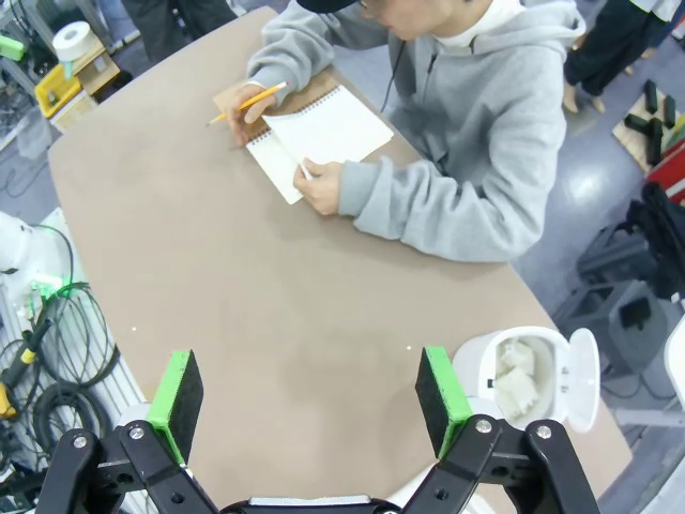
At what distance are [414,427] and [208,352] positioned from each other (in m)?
0.326

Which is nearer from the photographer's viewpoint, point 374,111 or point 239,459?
point 239,459

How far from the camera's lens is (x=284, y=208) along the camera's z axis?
0.612m

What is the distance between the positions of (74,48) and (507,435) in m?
2.111

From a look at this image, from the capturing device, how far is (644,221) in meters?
1.093

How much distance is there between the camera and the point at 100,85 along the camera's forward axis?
5.242ft

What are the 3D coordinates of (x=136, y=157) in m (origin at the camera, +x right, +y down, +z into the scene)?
(-0.386, -0.203, 0.643)

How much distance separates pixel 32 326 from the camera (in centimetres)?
64.6

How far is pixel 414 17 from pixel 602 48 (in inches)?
60.05

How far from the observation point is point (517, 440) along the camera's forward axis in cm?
10.1

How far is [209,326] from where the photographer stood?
56.7cm

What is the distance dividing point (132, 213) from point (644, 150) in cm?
237.2

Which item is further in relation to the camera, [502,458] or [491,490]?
[491,490]

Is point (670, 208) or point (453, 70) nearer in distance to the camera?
point (453, 70)

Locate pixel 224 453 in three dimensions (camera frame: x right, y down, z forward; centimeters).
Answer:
(-17.6, 28.1, 51.9)

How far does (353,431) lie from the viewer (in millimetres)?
527

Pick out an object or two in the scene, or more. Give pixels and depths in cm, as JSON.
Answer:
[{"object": "open white bin", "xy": [487, 359], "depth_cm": 42.2}]

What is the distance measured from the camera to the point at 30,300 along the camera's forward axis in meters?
0.657
